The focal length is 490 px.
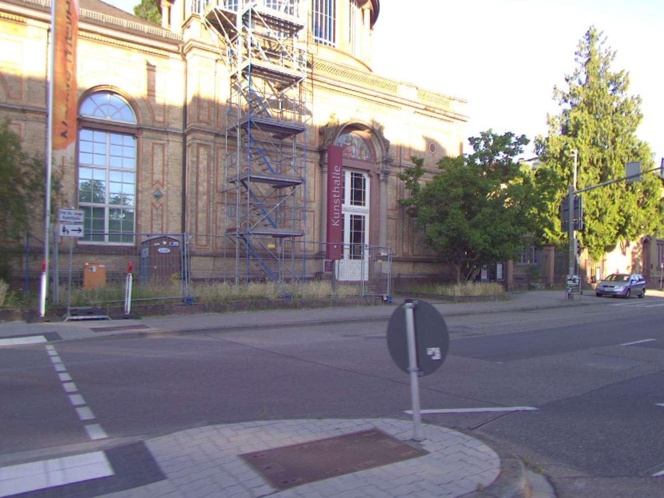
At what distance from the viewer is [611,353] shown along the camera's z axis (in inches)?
360

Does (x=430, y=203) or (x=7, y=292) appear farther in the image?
(x=430, y=203)

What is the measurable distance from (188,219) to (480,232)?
41.0 feet

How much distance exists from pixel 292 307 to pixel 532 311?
911 centimetres

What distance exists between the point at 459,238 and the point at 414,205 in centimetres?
277

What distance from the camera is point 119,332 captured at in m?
10.3

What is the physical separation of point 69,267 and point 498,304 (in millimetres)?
16458

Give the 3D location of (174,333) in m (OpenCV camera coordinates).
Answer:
(-3.45, 1.77, 10.51)

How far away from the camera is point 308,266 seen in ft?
73.2

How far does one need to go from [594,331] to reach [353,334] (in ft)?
19.4

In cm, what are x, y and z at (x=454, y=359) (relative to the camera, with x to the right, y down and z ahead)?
(198, 173, 808)

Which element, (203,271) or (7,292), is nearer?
(7,292)

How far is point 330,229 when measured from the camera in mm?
18817

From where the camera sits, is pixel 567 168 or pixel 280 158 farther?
pixel 567 168

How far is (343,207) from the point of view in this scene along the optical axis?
79.0 ft

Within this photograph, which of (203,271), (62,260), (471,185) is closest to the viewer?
(62,260)

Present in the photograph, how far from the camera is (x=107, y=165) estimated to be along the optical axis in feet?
59.9

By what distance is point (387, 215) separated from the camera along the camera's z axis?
25.5 m

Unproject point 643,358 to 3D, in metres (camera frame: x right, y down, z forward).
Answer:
(5.29, 1.80, 8.71)

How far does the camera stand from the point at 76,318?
37.9 ft

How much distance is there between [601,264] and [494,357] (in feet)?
134

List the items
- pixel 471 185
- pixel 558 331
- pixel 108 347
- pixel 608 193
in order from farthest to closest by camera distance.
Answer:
pixel 608 193, pixel 471 185, pixel 558 331, pixel 108 347

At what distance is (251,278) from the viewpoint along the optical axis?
20.1 metres
